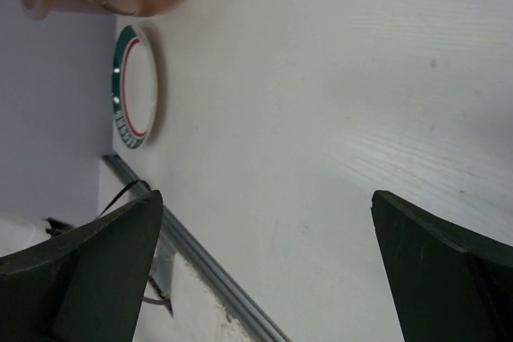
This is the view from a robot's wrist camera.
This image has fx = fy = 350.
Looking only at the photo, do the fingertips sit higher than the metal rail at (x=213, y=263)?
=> Yes
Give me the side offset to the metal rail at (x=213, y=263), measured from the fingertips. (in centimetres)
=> Left 6.7 cm
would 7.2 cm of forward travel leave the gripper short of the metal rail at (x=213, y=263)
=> Yes
